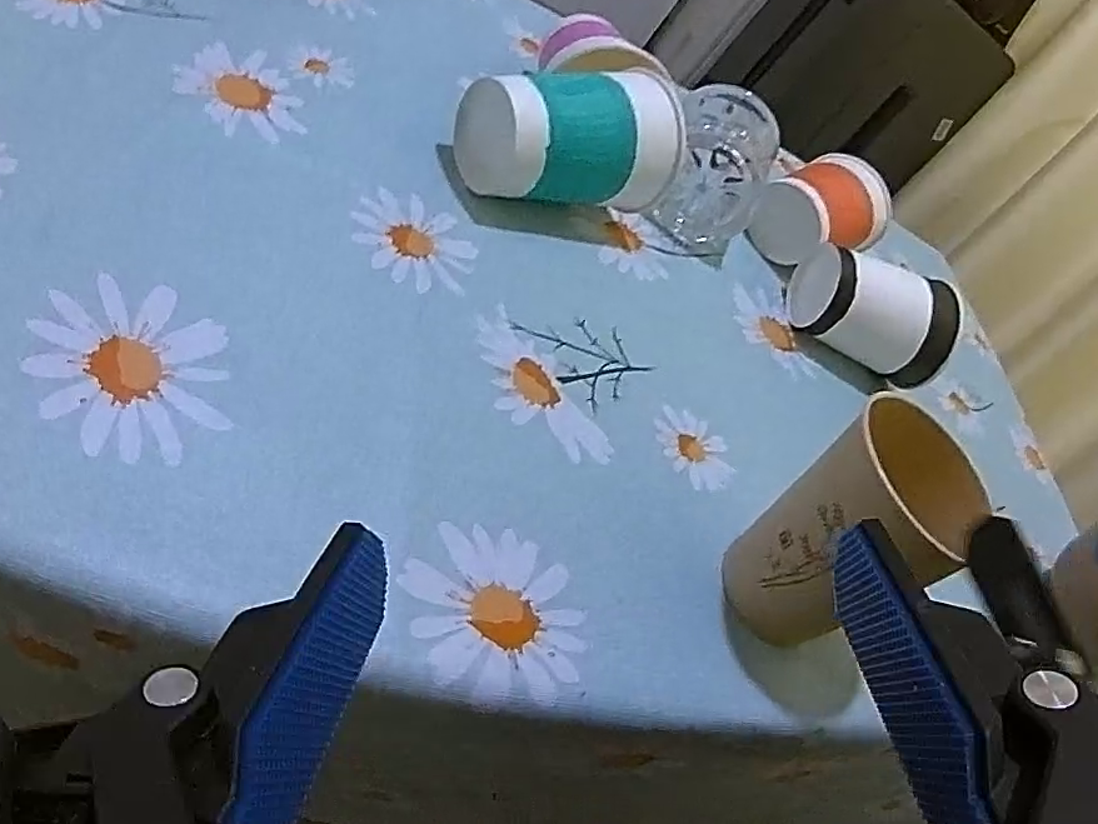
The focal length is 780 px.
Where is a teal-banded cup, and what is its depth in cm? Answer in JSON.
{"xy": [552, 135], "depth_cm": 32.4}
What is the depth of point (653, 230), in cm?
42.4
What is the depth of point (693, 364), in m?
0.36
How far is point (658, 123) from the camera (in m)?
0.36
